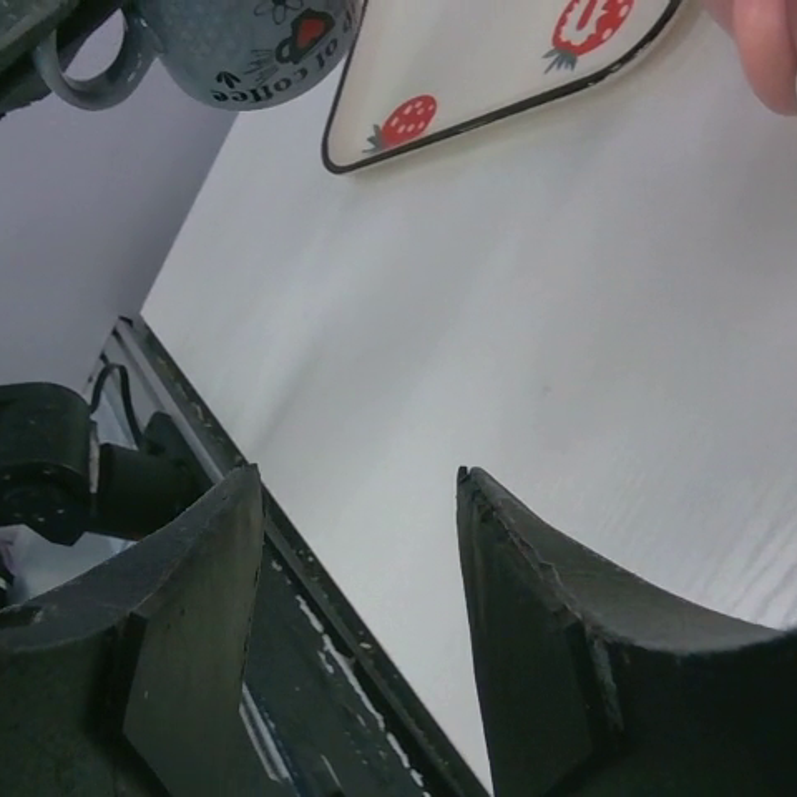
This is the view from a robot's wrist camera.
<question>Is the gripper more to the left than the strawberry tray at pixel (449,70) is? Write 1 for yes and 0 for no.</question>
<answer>1</answer>
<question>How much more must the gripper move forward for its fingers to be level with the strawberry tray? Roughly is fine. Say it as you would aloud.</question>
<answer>Three hundred forty-eight millimetres.</answer>
